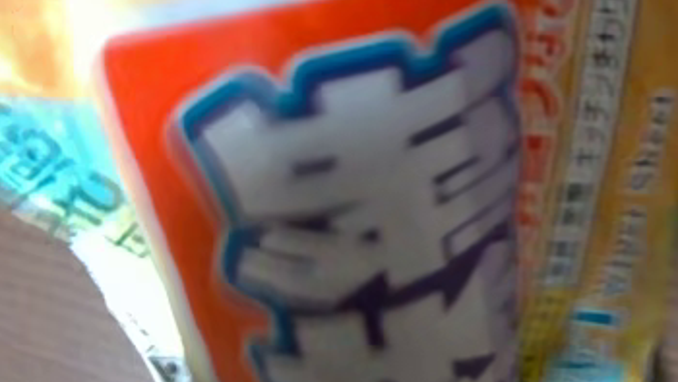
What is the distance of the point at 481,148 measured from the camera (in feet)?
0.20

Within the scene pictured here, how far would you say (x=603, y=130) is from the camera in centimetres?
9.4

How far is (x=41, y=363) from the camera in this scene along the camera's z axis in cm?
14.7

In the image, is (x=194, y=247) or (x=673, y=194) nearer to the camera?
(x=194, y=247)

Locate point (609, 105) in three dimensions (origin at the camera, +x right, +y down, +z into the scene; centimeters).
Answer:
(4.1, -1.3, 9.3)

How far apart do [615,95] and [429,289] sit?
5.2 centimetres

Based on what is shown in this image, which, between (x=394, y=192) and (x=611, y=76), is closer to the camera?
(x=394, y=192)

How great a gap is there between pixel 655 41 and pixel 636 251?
3.4cm

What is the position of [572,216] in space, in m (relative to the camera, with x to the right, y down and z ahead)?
(0.037, 0.004, 0.098)

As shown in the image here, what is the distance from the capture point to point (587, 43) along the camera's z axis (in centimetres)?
8.8

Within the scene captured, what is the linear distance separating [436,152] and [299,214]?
14 millimetres

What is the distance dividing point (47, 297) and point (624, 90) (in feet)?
0.40

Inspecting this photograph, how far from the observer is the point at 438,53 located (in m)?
0.06

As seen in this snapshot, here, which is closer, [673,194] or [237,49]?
[237,49]

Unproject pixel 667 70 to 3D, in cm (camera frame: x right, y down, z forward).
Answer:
(4.9, -1.8, 9.1)

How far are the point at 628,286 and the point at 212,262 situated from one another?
7.5 centimetres

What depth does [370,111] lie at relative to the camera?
0.06 m

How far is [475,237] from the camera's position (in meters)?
0.06

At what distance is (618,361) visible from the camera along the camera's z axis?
10.9 centimetres

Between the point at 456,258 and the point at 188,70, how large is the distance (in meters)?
0.03

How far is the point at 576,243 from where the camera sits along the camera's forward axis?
10.0 centimetres
